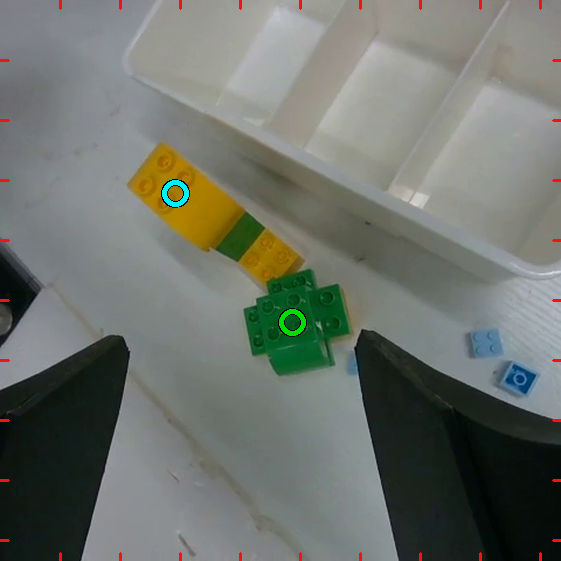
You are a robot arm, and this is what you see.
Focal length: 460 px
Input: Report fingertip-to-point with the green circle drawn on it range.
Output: 11.8 centimeters.
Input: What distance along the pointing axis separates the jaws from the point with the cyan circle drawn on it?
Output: 10.8 centimeters.
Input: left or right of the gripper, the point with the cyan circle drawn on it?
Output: Left.
